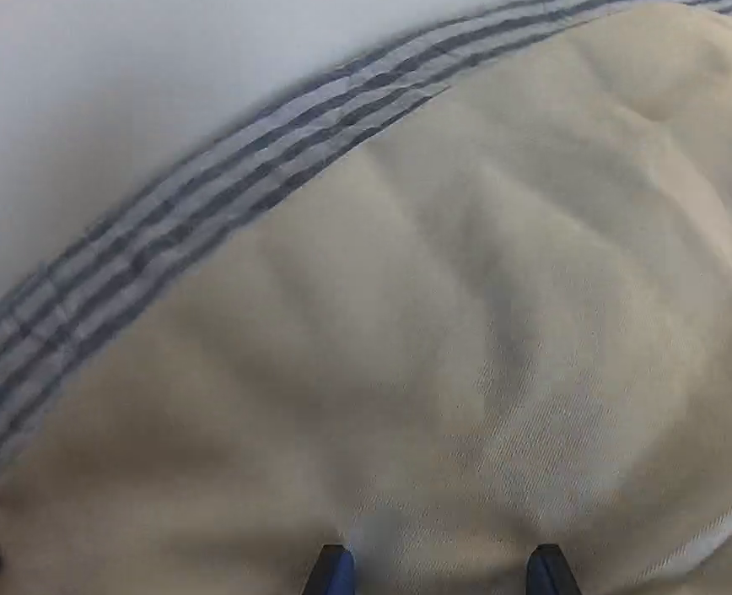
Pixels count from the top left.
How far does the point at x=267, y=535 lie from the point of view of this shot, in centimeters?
12 cm or so.
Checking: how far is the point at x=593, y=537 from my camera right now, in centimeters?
About 10 cm.
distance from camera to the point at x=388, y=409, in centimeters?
Depth: 13 cm.
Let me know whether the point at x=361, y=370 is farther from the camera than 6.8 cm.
Yes.
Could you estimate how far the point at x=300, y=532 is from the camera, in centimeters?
12 cm or so.
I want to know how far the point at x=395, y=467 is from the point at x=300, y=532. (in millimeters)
I'd say 28 mm.
